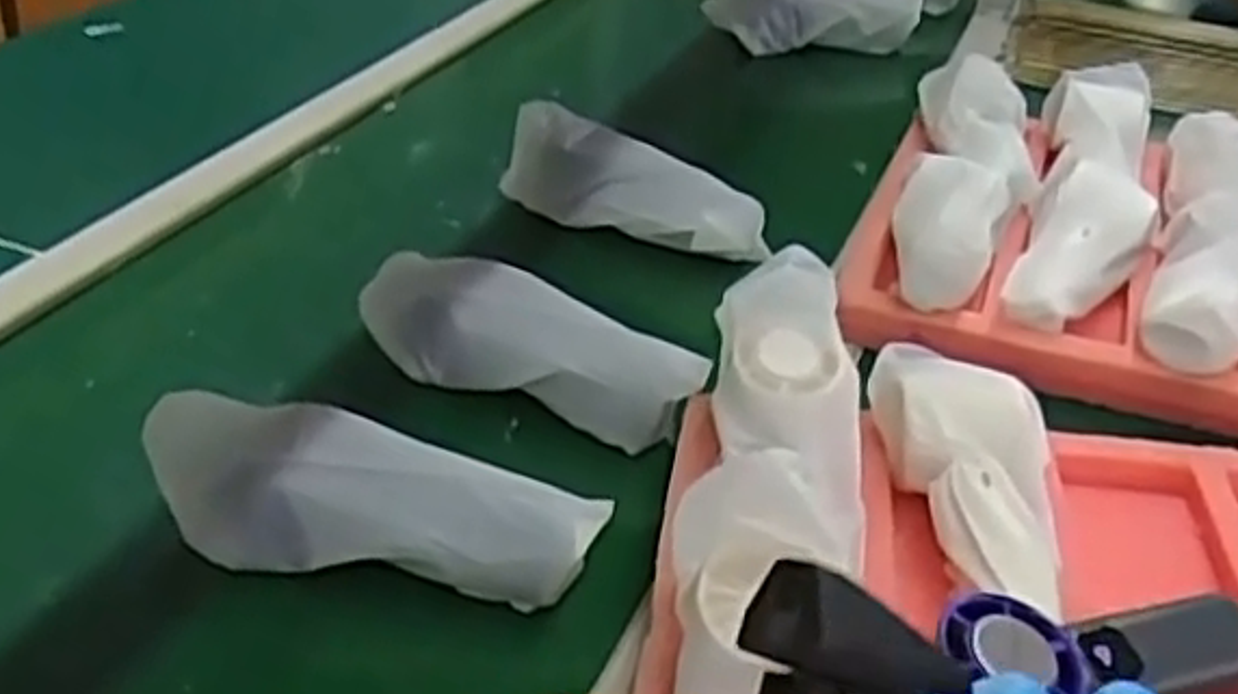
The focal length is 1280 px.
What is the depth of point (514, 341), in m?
0.654
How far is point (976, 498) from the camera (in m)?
0.562
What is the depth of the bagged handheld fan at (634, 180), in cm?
85.2
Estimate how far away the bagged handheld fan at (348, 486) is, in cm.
56.4
